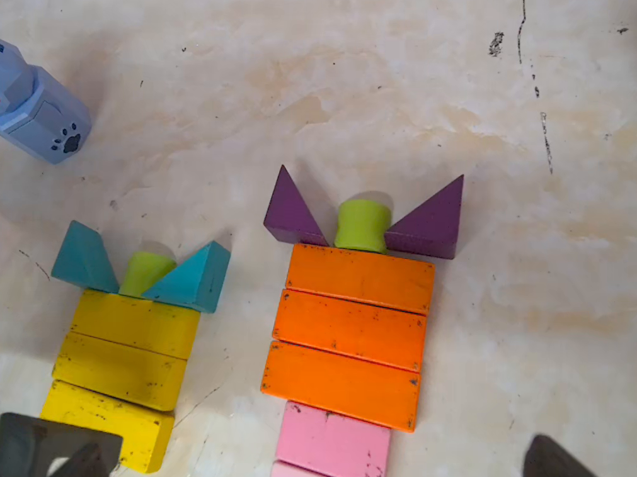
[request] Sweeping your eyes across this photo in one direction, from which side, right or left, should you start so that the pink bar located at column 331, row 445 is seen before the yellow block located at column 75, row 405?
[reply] Right.
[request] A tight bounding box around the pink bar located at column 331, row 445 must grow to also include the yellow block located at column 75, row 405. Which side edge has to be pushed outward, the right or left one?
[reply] Left.
